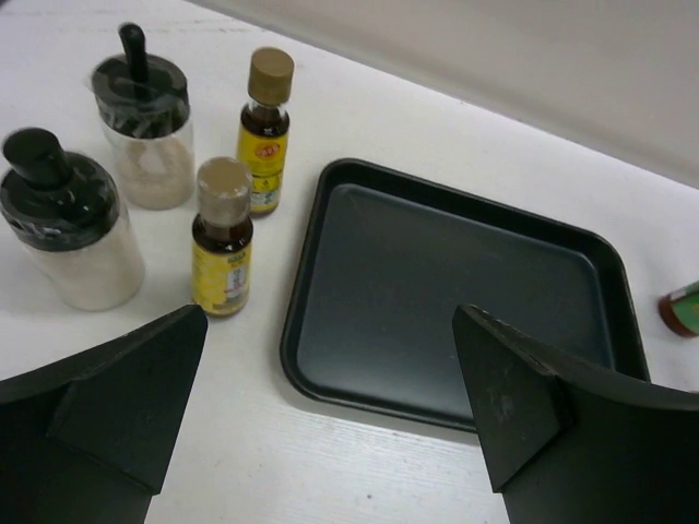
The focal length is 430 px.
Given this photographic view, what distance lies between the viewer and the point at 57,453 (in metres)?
0.07

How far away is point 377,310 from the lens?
0.38 meters

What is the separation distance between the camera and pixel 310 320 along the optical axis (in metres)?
0.36

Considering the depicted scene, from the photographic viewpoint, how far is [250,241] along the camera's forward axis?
0.868ft

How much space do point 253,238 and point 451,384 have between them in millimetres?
215

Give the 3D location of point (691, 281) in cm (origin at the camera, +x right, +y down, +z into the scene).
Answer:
(42.5, 1.6, 51.1)

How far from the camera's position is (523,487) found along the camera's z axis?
9.4 centimetres

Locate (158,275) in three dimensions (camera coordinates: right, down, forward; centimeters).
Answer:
(-14.8, 0.6, 34.5)

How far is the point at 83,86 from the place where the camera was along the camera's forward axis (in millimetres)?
414

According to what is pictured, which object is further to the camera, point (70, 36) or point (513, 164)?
point (513, 164)

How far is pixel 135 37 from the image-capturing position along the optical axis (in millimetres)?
261

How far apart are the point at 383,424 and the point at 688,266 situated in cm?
45.7

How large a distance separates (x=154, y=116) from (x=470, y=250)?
1.031 ft

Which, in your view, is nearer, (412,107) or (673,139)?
(412,107)

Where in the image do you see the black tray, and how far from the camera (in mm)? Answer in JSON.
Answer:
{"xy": [300, 329], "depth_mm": 352}

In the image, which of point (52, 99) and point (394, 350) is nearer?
point (394, 350)

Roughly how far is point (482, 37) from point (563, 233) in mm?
262

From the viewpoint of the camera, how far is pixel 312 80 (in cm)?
50.5
